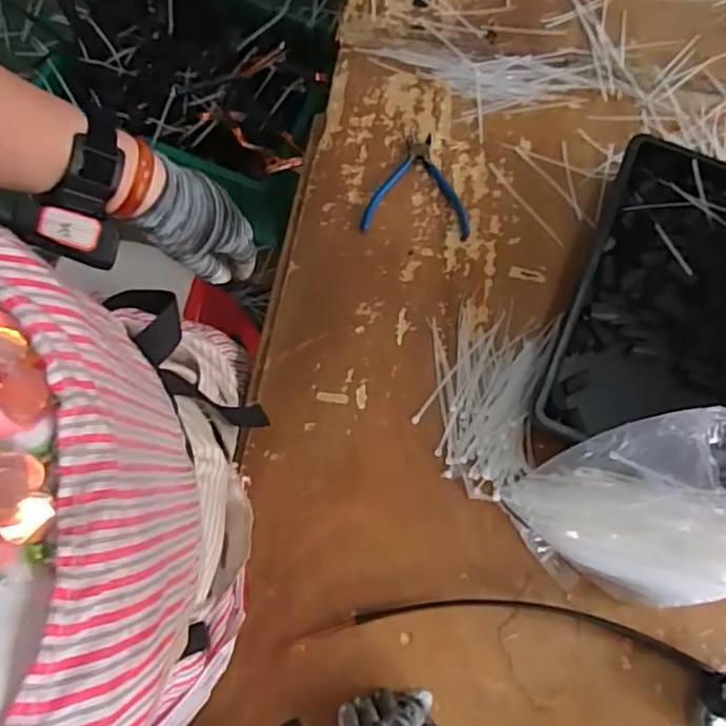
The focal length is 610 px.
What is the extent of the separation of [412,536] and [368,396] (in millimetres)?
149

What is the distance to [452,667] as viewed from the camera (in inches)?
22.30

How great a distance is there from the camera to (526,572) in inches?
23.24

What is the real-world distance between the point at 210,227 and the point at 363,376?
22.9 cm

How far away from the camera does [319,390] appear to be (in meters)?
0.646

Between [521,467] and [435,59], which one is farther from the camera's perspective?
[435,59]

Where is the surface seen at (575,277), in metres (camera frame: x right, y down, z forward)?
(0.238, -0.096, 0.689)

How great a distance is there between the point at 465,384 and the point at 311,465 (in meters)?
0.181

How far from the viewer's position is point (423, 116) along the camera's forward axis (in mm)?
765

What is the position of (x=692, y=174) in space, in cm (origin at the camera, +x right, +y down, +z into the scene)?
(35.9, -20.5, 66.7)

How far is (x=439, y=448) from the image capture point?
624 mm

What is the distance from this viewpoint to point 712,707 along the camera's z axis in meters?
0.541

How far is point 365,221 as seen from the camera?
2.310 ft

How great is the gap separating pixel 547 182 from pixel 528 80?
14.9cm

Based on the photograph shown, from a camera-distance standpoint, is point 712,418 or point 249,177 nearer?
point 712,418

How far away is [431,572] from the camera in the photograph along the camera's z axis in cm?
58.7

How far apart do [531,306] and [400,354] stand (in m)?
0.156

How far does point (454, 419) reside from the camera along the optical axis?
2.085 feet

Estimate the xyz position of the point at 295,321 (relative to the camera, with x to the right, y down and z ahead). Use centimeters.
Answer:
(-7.4, -4.5, 67.2)

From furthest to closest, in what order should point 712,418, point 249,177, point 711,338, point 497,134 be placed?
point 249,177, point 497,134, point 711,338, point 712,418

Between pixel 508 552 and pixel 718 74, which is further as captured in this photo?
pixel 718 74

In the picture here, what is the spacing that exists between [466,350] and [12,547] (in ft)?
1.710

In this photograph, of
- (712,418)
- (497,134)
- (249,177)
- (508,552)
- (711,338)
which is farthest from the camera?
(249,177)
